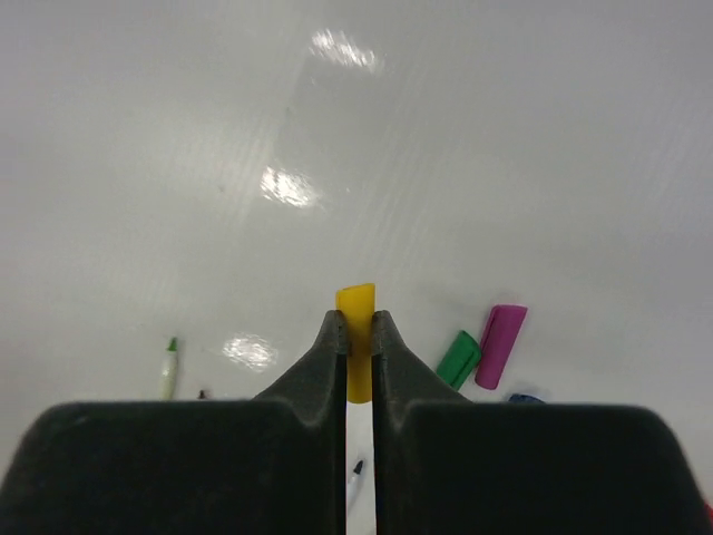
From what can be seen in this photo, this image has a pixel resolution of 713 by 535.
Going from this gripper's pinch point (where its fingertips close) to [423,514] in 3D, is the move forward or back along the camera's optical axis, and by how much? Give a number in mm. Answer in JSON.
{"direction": "back", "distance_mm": 115}

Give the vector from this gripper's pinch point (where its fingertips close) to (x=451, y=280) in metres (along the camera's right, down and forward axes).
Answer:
(0.043, -0.013, 0.058)

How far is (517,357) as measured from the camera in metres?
0.208

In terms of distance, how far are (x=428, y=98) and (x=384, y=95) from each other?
0.066 ft

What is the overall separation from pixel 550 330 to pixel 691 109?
0.371 feet

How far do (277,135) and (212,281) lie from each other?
0.080 metres

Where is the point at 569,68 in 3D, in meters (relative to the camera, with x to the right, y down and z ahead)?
(0.091, -0.090, 0.191)

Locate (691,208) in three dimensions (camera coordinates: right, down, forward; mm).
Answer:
(145, -29, 192)

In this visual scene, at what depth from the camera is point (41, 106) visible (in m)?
0.221

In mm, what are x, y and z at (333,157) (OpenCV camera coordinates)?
(-14, -55, 207)

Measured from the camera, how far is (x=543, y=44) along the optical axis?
191 mm

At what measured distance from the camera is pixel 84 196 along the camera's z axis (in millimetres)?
224

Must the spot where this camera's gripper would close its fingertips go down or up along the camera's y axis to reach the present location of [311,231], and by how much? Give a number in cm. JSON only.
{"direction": "up", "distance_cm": 3.6}

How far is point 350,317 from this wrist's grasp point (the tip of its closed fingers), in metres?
0.010

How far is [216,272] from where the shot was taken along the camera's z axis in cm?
22.1

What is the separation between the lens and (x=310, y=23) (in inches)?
7.94

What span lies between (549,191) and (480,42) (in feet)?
0.241

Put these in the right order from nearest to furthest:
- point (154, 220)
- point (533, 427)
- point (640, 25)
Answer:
point (533, 427) → point (640, 25) → point (154, 220)

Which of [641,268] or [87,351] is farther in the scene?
[87,351]

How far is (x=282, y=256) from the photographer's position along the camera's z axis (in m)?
0.216

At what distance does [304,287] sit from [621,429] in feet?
0.623

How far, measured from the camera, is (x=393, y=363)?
0.096m

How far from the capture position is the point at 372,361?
10.1cm

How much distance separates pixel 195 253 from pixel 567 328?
18.5cm

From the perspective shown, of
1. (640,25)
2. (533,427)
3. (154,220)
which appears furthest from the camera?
(154,220)

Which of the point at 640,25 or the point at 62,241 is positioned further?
the point at 62,241
